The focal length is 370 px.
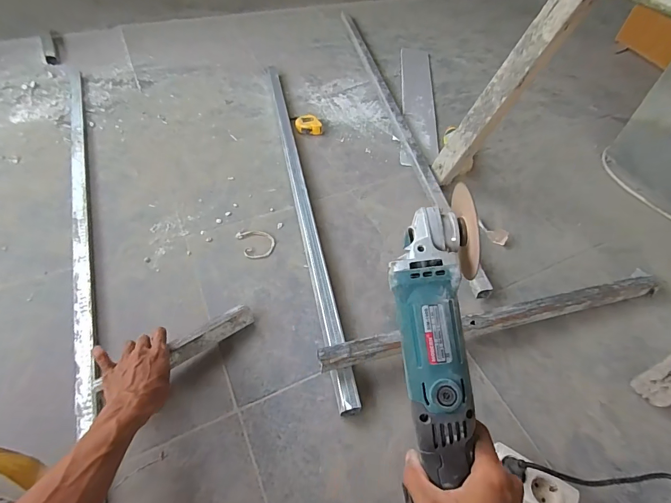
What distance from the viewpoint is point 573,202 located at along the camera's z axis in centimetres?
90.6

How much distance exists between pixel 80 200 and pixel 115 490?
624 millimetres

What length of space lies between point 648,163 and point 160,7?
1777mm

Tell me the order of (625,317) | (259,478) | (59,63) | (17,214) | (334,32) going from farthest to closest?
1. (334,32)
2. (59,63)
3. (17,214)
4. (625,317)
5. (259,478)

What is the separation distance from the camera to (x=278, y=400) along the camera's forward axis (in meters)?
0.601

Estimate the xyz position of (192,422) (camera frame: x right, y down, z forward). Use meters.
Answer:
(-0.219, 0.264, 0.573)

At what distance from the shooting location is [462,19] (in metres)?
1.892

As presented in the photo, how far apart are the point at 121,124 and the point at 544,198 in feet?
3.881

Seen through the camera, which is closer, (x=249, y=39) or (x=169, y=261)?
(x=169, y=261)

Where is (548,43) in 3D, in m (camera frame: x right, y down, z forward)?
(0.402, -0.391, 0.677)

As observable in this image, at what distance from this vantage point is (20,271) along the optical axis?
0.736m

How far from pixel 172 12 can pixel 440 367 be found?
5.790 ft

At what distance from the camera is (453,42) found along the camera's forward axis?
5.143 feet

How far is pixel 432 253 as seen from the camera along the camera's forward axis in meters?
0.335

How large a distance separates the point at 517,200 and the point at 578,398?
516 mm

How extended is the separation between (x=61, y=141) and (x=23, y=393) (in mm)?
685

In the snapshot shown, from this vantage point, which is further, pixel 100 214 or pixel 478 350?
pixel 100 214

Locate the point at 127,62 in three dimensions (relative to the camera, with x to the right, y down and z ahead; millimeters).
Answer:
(-707, -645, 1303)

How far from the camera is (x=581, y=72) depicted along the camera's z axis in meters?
1.435

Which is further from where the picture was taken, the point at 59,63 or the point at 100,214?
the point at 59,63

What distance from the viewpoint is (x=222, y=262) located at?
0.778 m

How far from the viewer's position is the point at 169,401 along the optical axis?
58.6cm

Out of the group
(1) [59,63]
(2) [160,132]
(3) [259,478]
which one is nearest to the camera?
(3) [259,478]
